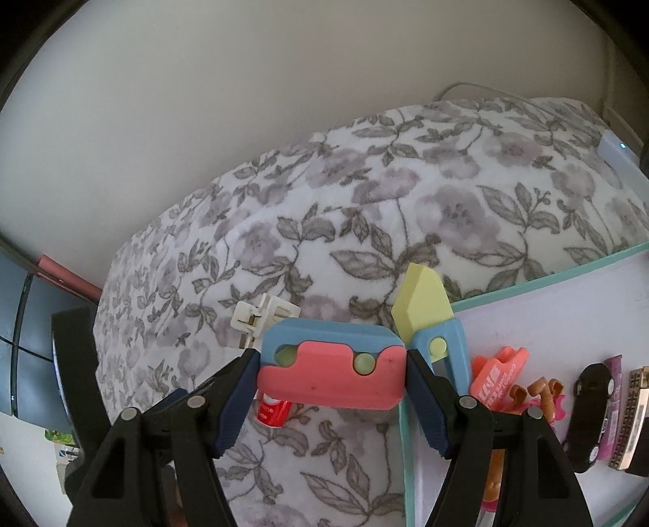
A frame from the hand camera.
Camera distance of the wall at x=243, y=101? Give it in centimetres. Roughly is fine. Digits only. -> 30
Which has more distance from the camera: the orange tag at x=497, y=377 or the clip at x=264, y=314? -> clip
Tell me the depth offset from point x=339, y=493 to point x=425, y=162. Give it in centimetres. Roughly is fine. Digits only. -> 8
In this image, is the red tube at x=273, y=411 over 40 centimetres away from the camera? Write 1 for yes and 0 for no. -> 0
